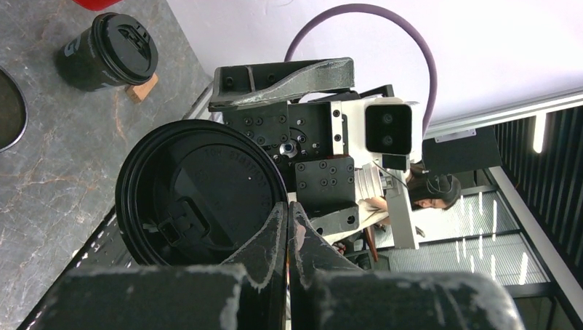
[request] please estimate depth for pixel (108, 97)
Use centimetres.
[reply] about 47.1 cm
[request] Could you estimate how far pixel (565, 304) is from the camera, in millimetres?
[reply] about 3291 mm
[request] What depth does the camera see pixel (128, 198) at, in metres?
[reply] about 0.164 m
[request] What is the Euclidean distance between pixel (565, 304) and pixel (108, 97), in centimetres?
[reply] about 453.5 cm
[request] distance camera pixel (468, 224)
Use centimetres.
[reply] about 430.5 cm
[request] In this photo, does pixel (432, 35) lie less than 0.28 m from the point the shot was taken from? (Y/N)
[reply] N
